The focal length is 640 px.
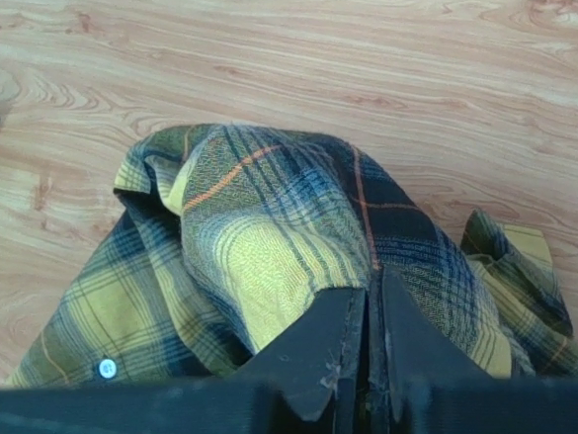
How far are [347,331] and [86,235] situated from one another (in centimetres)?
54.8

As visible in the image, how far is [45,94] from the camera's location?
674 mm

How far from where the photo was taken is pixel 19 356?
60.9 centimetres

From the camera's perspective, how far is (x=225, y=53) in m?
0.600

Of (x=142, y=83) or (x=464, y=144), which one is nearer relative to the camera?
(x=464, y=144)

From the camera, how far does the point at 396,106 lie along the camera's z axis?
0.520 metres

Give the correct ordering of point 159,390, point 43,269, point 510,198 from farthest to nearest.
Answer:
point 43,269 → point 510,198 → point 159,390

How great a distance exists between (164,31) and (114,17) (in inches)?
2.58

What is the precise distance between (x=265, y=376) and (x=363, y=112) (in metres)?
0.467

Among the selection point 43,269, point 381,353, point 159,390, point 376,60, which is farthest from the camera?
point 43,269

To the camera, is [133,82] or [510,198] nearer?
[510,198]

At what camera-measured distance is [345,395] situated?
0.076 metres

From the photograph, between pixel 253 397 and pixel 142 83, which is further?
pixel 142 83

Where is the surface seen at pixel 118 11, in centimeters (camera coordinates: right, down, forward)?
(-17.0, -20.8, 66.4)

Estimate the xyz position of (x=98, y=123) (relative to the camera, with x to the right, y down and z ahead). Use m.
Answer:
(-0.180, -0.091, 0.639)

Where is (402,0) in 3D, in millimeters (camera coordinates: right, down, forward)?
(99, -188, 540)

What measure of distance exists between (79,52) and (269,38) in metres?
0.210

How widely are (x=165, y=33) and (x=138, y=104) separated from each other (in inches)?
2.96

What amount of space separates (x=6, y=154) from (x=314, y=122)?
329 mm

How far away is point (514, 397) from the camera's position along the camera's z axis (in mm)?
33

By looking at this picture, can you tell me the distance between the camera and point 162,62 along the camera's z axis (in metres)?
0.626

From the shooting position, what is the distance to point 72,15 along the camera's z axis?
0.686m

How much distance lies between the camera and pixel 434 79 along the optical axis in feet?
1.681
